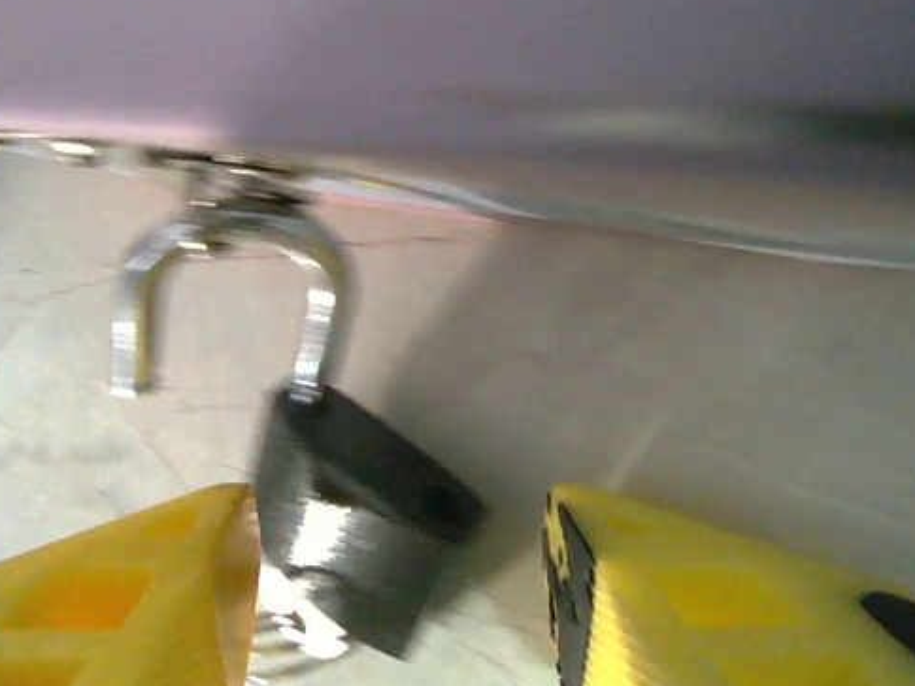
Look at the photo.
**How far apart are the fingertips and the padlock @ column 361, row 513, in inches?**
0.2 in.

